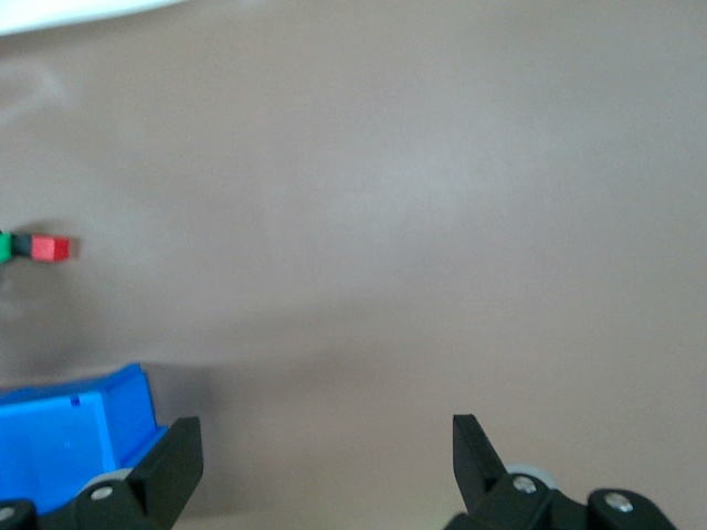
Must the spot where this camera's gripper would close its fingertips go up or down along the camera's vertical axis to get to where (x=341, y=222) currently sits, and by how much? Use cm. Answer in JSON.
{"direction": "up", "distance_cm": 13.1}

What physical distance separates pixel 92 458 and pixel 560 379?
2.615 ft

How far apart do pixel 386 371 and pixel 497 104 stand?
1.515 feet

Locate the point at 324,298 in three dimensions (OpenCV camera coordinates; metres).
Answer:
(-0.052, 0.052, 0.699)

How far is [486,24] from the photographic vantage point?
656 mm

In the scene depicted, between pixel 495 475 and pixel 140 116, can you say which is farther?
pixel 140 116

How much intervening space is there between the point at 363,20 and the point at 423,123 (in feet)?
0.61

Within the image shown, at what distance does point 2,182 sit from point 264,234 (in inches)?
17.63

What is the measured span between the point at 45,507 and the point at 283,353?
49.2 centimetres

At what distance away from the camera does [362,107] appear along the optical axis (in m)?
0.67

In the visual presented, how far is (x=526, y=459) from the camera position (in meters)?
0.71

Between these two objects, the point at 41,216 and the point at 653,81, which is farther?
the point at 41,216

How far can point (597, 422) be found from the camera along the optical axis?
697 mm

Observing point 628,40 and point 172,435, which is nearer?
point 172,435

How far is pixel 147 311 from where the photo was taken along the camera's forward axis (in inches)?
28.05

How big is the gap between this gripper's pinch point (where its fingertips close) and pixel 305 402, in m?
0.58

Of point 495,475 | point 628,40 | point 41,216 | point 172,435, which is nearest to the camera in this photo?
point 495,475

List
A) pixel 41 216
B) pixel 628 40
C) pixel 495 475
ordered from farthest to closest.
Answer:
pixel 41 216 > pixel 628 40 > pixel 495 475

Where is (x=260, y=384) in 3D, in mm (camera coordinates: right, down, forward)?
(-161, 198, 715)

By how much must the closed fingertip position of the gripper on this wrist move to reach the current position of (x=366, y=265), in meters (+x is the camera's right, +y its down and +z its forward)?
(0.027, -0.062, 0.529)

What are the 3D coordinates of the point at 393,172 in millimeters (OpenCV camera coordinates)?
(60, -149, 679)

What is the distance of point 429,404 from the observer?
0.71 m

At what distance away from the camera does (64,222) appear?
706 millimetres

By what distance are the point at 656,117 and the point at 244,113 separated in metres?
0.65

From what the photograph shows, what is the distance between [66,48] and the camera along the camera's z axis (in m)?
0.68

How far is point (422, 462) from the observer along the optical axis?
28.11 inches

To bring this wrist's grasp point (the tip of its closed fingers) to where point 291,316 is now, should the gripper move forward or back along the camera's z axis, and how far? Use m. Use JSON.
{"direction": "forward", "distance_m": 0.540}
